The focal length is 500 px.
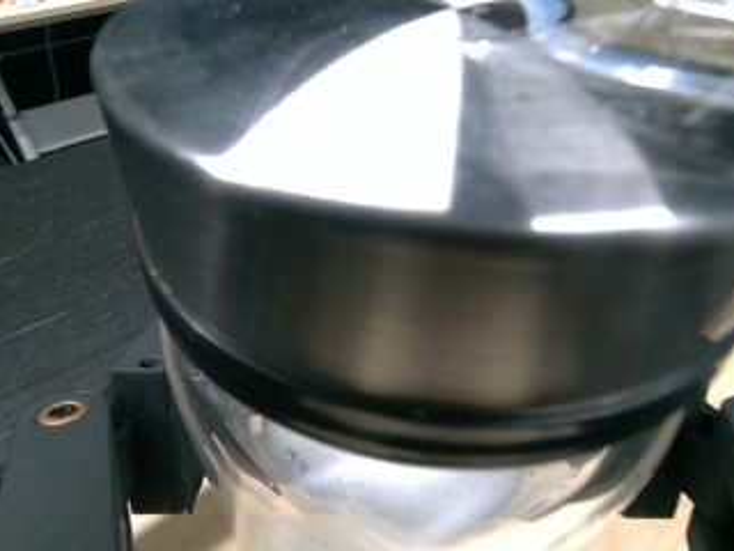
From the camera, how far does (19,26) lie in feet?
3.777

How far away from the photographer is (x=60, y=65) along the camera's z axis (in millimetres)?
1473

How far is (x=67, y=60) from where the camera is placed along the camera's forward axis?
1.477 meters

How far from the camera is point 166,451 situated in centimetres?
7.8

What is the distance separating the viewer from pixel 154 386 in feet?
0.252

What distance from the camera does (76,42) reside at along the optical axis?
4.801ft

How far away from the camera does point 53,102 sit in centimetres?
152.4

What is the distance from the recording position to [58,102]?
1527mm
